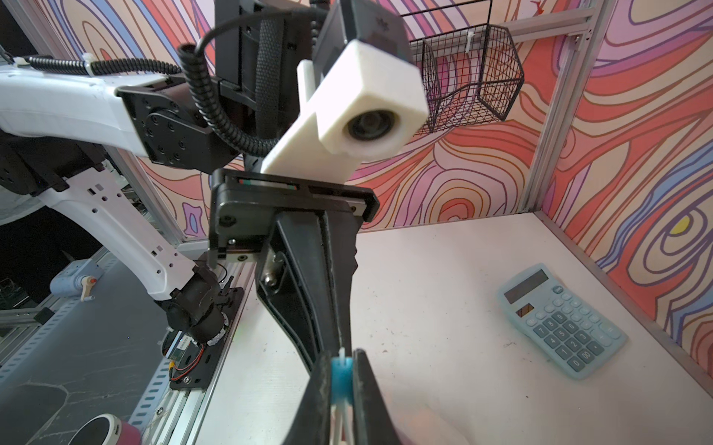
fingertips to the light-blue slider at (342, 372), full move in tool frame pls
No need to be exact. 1 millimeter right, 1 millimeter down and 3 millimeters back
